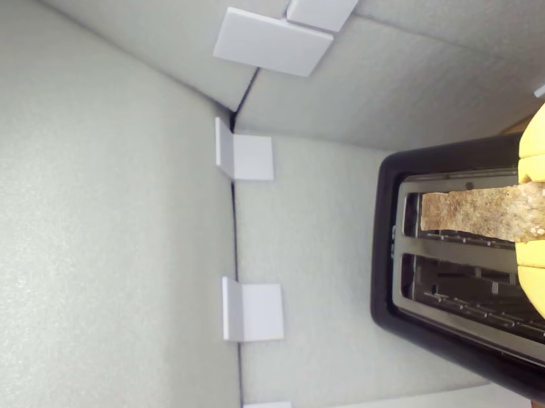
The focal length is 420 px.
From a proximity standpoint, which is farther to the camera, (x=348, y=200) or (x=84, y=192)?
(x=348, y=200)

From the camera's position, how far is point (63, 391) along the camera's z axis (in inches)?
12.68

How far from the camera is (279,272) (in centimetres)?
60.5

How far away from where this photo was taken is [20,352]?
1.029 ft

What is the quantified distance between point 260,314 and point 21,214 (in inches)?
12.71

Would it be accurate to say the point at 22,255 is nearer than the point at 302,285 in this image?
Yes

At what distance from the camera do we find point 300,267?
2.025ft

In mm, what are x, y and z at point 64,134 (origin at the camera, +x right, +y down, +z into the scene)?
(-189, -64, 398)

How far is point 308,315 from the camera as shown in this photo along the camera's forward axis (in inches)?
23.44

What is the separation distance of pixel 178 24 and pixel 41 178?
0.722ft

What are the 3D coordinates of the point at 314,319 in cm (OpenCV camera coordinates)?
(5.9, 16.5, 59.6)

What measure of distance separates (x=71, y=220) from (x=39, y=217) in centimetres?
2.5

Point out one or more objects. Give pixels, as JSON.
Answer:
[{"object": "silver top plate", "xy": [454, 253]}]

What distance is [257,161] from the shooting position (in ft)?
2.13

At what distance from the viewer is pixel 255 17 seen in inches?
18.00

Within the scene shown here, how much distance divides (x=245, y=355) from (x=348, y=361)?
0.492 ft

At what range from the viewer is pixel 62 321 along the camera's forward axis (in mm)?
341
